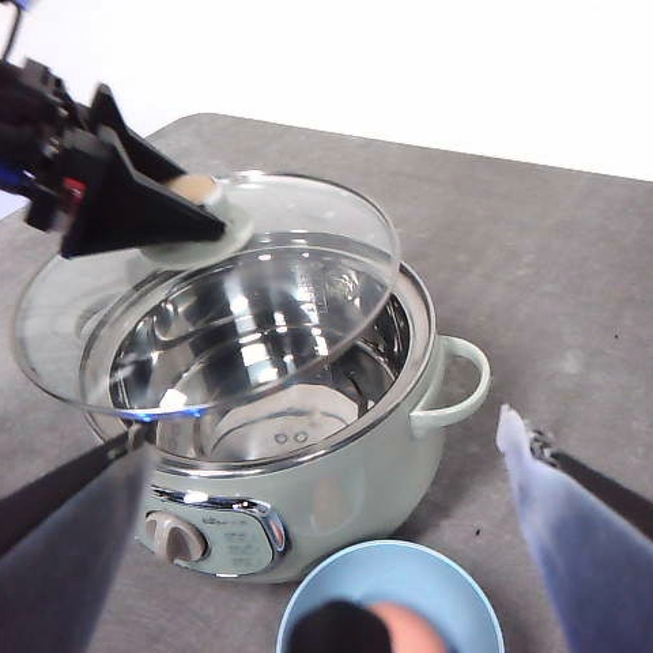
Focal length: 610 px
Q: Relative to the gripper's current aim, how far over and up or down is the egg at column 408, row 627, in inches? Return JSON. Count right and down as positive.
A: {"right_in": 1.9, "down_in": 9.2}
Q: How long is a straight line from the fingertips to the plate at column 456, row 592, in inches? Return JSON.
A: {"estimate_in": 10.7}
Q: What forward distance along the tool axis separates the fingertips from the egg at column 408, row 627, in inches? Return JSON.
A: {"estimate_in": 6.5}
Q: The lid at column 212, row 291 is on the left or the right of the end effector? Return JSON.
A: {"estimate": "left"}
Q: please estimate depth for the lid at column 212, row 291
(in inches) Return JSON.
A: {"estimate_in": 18.8}
